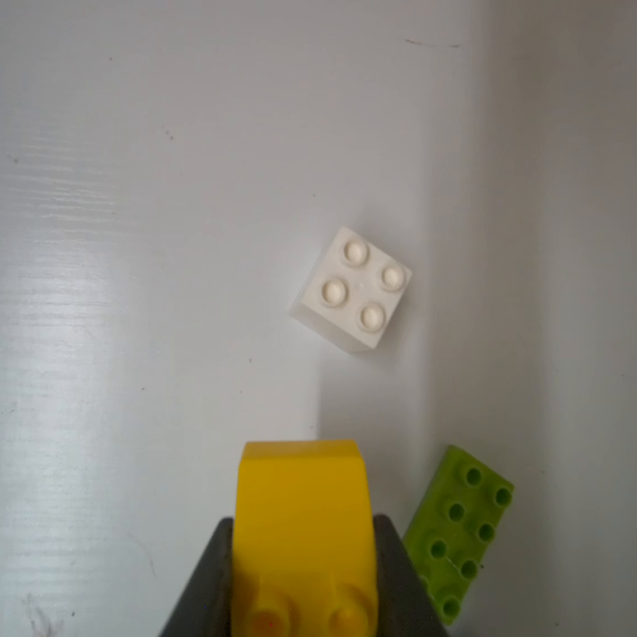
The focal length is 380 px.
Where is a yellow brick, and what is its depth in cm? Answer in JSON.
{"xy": [304, 551], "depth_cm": 8.1}
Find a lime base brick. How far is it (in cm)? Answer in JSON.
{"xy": [449, 535], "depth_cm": 15.8}
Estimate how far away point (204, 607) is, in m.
0.069
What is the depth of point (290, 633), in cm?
7.6
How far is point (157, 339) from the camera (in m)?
0.154
